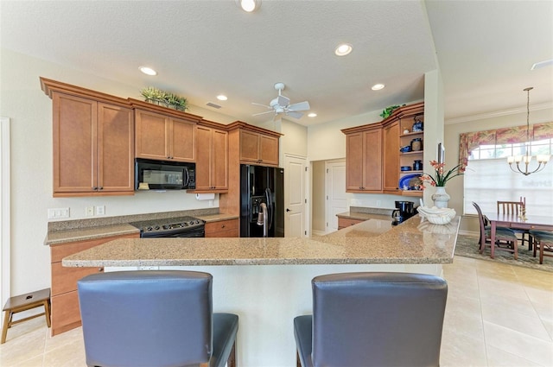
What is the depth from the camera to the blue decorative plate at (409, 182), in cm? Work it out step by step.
Edge pixels: (398, 182), (421, 182)
Real size across the line of sight ≈ 34.8 cm
Size in the image = 421 - 398 = 23 px
Focal length ≈ 210 px
Depth = focal length * real size / size in the image = 210 * 34.8 / 23 = 317.7 cm
